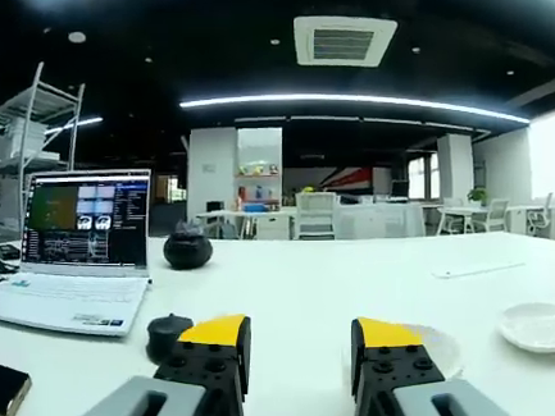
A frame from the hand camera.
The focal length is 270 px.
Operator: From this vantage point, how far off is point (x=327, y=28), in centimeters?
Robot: The distance between the lens and point (x=327, y=28) is 201.3 cm.
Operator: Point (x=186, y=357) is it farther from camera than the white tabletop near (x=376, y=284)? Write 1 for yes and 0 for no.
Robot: 0
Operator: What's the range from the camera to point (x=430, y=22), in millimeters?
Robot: The camera sees point (x=430, y=22) at a depth of 1815 mm.
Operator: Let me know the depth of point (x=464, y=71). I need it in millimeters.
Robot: Point (x=464, y=71) is at a depth of 2536 mm.
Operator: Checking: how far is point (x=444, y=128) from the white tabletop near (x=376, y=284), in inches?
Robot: Measured in 3D, the distance from point (x=444, y=128) to the white tabletop near (x=376, y=284) is 238.0 in.
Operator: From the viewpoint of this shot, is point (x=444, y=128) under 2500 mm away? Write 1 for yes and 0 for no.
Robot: 0
